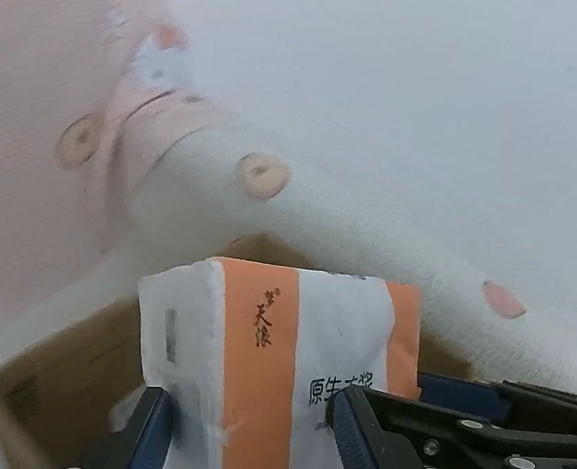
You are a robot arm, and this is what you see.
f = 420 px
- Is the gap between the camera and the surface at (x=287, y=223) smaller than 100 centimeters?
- Yes
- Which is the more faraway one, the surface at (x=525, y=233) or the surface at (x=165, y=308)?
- The surface at (x=525, y=233)
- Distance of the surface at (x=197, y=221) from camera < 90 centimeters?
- Yes
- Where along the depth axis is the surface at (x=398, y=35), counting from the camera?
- Around 47.5 centimeters
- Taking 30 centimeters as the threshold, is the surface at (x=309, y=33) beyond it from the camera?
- Yes
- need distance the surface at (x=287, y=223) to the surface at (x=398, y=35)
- Around 27.9 centimeters
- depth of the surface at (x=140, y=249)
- Around 54.8 centimeters
